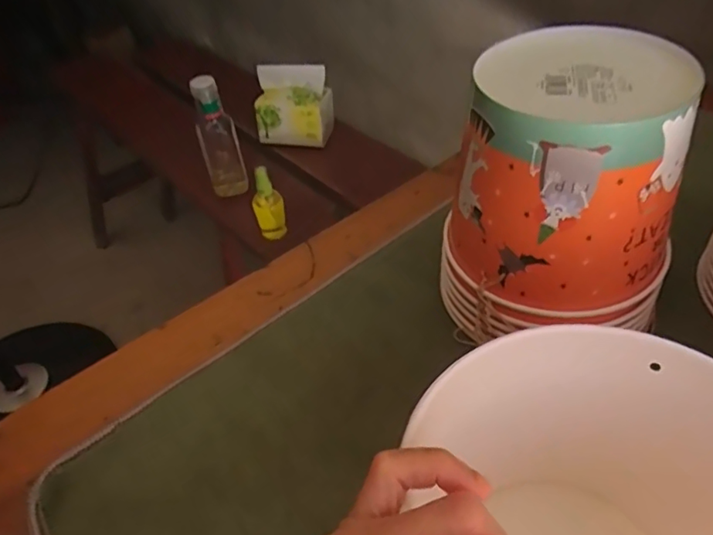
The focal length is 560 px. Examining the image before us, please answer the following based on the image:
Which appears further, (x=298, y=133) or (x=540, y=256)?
(x=298, y=133)

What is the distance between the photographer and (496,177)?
34.5 cm

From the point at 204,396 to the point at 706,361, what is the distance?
0.321 meters

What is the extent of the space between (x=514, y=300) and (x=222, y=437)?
0.223 m

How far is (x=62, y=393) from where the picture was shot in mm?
434

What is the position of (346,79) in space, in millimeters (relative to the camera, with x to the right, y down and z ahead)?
(-26, -480, 1420)

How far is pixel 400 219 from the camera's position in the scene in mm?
586

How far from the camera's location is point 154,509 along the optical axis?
35.4 centimetres

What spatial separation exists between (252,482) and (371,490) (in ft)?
0.611

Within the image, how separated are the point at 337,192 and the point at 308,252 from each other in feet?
2.365

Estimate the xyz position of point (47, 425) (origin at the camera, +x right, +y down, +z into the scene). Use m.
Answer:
(-0.231, 0.118, 0.416)

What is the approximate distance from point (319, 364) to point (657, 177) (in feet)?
0.867

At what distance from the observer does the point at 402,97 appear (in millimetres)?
1327

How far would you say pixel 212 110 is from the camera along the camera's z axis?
87.8 cm

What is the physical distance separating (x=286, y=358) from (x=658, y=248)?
275 mm

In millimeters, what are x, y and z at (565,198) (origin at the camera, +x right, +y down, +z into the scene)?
(122, -41, 326)

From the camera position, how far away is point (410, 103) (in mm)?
1329

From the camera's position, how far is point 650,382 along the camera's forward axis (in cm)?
26.9

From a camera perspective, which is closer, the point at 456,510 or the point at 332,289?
the point at 456,510

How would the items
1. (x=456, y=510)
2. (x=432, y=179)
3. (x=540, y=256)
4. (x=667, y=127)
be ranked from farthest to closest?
(x=432, y=179) → (x=540, y=256) → (x=667, y=127) → (x=456, y=510)

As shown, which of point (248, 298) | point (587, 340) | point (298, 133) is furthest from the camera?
point (298, 133)

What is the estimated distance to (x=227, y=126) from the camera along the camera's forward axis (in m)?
0.901

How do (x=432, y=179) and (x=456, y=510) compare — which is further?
(x=432, y=179)
